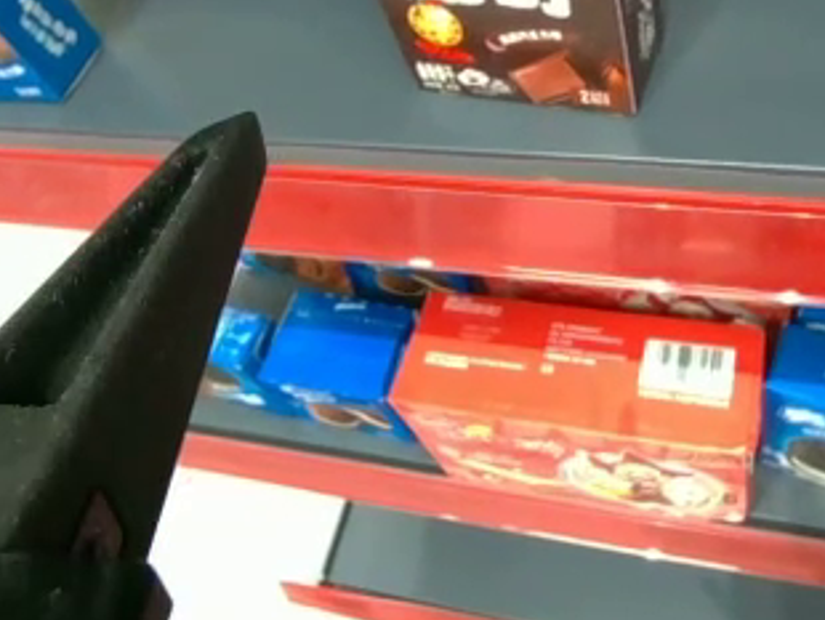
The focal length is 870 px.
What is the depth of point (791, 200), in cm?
28.8
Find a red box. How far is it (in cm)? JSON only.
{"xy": [565, 403], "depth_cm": 55.2}
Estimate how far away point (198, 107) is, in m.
0.369
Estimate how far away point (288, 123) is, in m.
0.351
